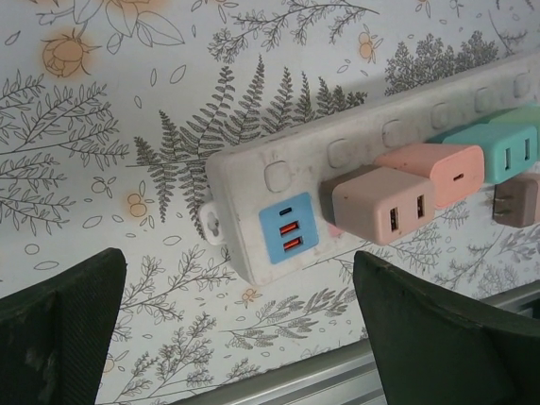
what's the forward distance to the teal plug at pixel (509, 145) from the fingertips along the approach axis
3.1 inches.
Tell me if the teal plug at pixel (509, 145) is further right than the fingers. (Y/N)
Y.
